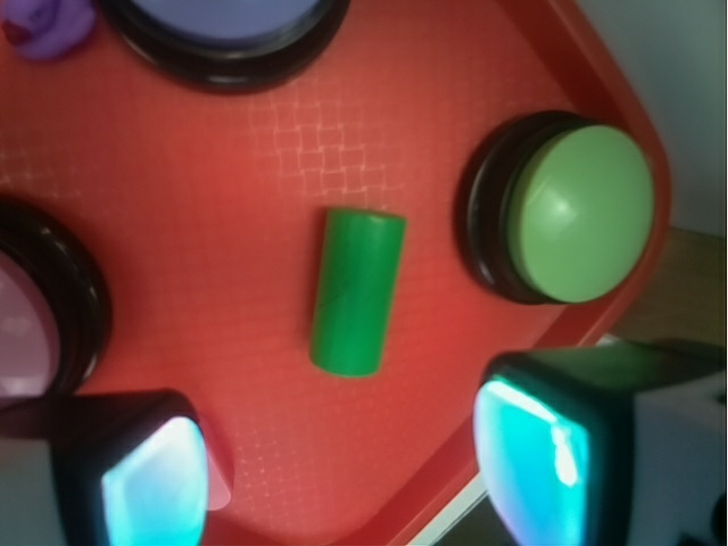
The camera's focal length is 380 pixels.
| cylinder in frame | true |
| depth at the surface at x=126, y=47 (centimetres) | 11.7 |
